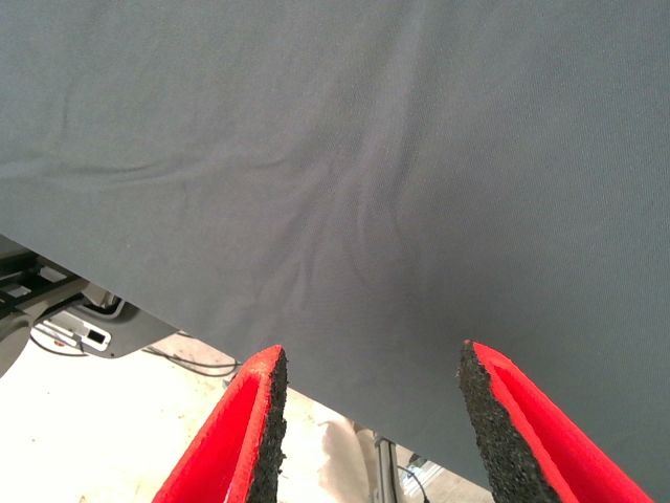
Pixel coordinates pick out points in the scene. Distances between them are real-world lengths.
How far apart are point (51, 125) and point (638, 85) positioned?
322 millimetres

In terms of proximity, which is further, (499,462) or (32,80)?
(32,80)

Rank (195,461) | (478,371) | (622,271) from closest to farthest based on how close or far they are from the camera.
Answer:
(195,461), (478,371), (622,271)

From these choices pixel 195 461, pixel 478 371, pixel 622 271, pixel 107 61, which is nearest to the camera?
pixel 195 461

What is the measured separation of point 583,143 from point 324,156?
146mm

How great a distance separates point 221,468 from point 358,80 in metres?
0.198

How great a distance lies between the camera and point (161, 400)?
1.382 metres

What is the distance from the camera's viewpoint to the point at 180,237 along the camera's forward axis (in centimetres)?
24.9

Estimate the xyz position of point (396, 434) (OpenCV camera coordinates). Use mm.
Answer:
(45, 132, 303)

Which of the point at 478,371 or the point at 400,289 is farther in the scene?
the point at 400,289

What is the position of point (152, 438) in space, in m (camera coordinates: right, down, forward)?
(-0.664, 0.645, 1.439)

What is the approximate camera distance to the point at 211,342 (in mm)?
276

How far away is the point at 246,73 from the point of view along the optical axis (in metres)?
0.214

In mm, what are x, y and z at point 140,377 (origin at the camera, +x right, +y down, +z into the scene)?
(-661, 399, 1351)

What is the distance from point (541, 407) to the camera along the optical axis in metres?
0.074

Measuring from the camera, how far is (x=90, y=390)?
137.5cm

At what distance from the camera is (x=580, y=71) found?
0.210 metres

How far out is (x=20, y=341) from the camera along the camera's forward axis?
0.535 meters

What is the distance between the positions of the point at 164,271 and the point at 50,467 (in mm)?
1749

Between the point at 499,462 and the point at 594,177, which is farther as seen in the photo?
the point at 594,177

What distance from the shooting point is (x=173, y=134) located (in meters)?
0.226

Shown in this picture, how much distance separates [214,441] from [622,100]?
0.840 ft
